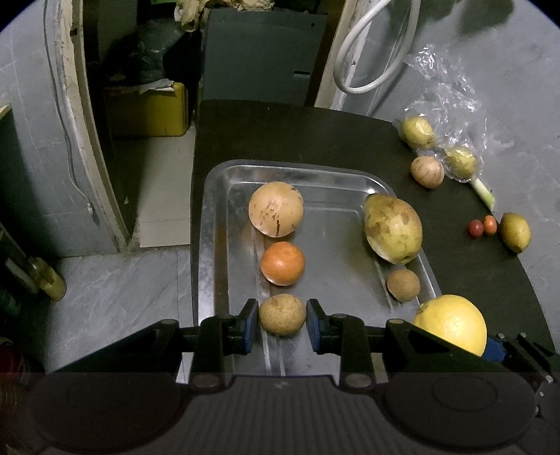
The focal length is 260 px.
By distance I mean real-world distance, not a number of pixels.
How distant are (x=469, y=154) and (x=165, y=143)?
5.287 feet

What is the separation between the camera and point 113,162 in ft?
2.612

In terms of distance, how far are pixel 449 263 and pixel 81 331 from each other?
3.759 ft

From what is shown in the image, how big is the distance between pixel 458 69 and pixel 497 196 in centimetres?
25.4

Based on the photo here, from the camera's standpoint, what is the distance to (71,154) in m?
0.565

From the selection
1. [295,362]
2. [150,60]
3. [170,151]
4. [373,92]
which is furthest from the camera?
[170,151]

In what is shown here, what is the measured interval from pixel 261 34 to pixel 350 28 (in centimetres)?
43.3

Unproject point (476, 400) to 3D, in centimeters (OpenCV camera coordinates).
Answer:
(4.6, 3.7, 4.0)

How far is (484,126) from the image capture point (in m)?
0.324

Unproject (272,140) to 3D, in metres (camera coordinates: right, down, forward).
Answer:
(-0.013, -0.135, 0.321)

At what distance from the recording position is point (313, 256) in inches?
8.88

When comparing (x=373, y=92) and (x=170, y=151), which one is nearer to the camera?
(x=373, y=92)

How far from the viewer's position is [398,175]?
0.338 meters

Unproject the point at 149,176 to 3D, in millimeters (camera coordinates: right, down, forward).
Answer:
(-731, -368, 1263)

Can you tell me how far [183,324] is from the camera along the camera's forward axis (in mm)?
881

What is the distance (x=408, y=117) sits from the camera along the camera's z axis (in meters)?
0.378

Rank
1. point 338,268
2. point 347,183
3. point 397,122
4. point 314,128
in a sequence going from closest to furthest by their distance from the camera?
point 338,268 < point 347,183 < point 314,128 < point 397,122

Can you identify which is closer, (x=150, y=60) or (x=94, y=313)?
(x=94, y=313)

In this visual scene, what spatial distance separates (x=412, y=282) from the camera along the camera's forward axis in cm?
19.9

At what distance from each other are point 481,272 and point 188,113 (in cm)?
172.2

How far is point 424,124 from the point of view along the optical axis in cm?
36.7

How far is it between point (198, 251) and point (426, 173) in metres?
0.313

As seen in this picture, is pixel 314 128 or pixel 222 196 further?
pixel 314 128
